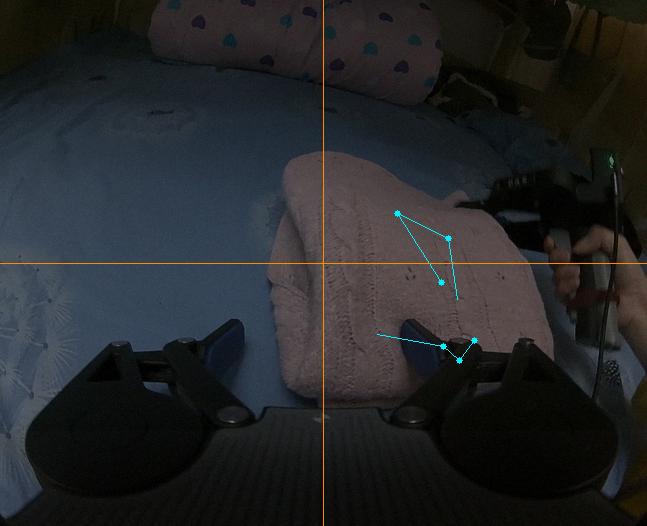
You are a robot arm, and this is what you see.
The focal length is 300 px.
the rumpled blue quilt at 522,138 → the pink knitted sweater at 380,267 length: 94.3 centimetres
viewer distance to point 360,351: 13.5 centimetres
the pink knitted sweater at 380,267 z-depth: 16.1 centimetres
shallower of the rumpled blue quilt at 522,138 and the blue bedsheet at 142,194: the blue bedsheet
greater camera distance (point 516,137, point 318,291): point 516,137
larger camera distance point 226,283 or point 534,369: point 226,283
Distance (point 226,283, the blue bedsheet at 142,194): 13.7 centimetres
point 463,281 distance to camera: 18.6 centimetres
